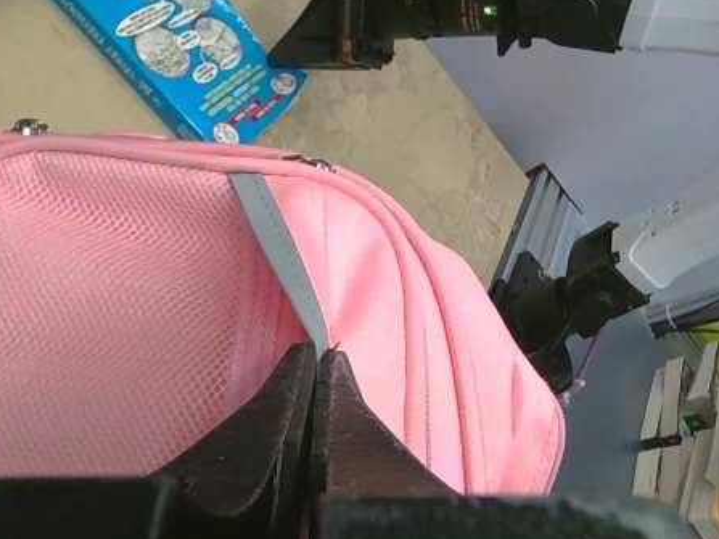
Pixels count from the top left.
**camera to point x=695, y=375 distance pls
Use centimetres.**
84 centimetres

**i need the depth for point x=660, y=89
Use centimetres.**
77 centimetres

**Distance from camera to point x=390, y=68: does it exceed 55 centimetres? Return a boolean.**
true

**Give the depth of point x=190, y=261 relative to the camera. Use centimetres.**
18 centimetres

